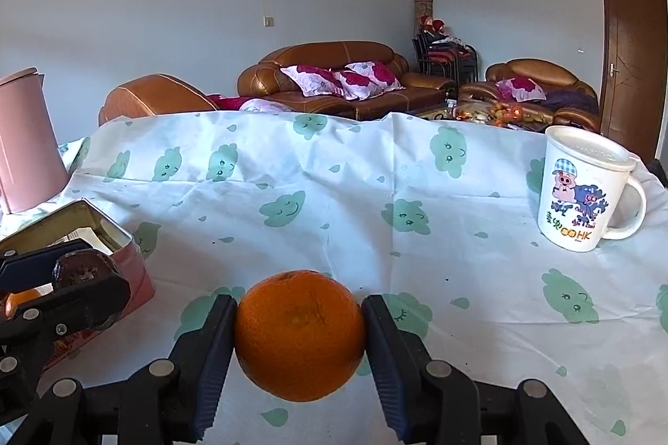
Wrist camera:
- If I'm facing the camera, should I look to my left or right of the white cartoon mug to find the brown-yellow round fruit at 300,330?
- Right.
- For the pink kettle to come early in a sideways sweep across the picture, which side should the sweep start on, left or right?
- Left.
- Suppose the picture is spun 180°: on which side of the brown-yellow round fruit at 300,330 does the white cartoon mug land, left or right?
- Left.
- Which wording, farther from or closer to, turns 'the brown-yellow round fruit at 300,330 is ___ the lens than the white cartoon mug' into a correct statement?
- Closer to.
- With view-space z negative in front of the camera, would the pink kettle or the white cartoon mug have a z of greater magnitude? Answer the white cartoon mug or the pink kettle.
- The pink kettle.
